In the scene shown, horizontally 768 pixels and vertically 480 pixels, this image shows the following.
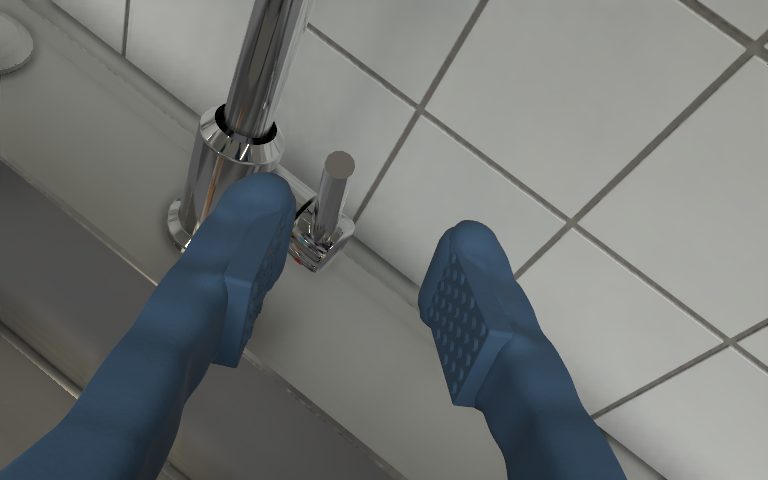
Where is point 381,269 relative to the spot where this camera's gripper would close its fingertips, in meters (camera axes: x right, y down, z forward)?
(0.004, 0.017, 0.215)

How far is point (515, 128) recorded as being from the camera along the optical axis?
10.39 inches

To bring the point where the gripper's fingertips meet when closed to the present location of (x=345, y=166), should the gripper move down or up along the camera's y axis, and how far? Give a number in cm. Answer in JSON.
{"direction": "up", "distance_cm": 2.7}

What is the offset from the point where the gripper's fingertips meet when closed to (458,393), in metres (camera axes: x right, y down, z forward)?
(0.022, 0.030, -0.024)

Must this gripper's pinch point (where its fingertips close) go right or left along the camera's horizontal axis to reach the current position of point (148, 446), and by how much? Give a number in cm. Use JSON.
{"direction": "left", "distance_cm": 2.4}

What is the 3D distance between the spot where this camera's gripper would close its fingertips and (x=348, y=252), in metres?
0.213

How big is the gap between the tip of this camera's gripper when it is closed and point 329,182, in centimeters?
4.9

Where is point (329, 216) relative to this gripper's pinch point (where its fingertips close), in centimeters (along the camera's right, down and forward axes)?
(-1.6, -1.2, 7.8)

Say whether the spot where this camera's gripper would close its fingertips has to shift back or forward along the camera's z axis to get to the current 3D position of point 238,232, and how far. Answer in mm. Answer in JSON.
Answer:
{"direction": "back", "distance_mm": 29}

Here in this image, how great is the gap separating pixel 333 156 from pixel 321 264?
9.8cm

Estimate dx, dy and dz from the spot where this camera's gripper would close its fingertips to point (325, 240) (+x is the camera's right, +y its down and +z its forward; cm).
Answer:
(-2.2, -0.2, 11.7)

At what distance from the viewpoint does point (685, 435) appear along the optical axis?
0.314m

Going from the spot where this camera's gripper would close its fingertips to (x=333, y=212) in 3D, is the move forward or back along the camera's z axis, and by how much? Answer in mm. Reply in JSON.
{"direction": "forward", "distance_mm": 73}

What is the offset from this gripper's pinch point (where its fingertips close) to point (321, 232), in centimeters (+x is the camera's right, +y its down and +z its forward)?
(-2.2, -0.6, 10.3)

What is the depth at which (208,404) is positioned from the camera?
31.5cm

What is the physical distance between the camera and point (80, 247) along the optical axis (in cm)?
29.3

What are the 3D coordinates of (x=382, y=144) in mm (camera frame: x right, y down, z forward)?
(-1, -55, 306)

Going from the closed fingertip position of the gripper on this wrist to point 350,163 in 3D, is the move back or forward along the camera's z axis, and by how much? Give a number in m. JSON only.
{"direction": "forward", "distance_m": 0.038}
